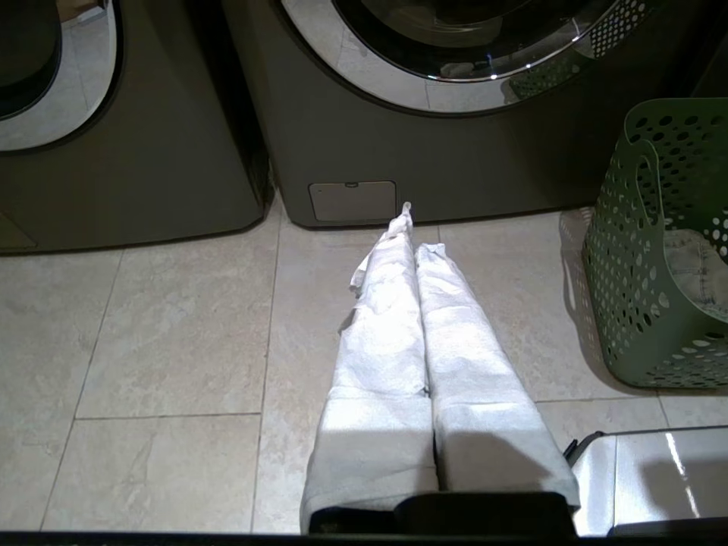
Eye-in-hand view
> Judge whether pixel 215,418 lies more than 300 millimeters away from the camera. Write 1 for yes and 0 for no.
1
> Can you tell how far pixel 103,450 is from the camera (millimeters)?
778
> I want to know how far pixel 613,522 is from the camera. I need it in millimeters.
472
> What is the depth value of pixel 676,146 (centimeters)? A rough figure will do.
77
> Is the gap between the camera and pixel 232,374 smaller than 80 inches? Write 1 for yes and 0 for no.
1
